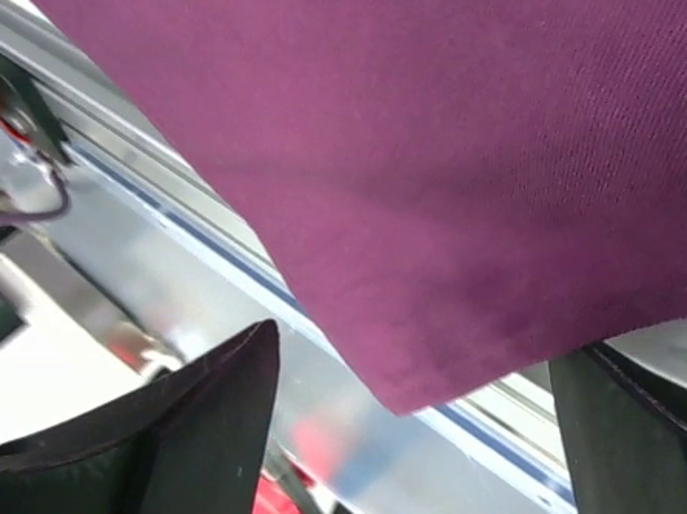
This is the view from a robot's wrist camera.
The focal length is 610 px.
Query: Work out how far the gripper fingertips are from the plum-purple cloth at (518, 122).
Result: About 2.4 inches.
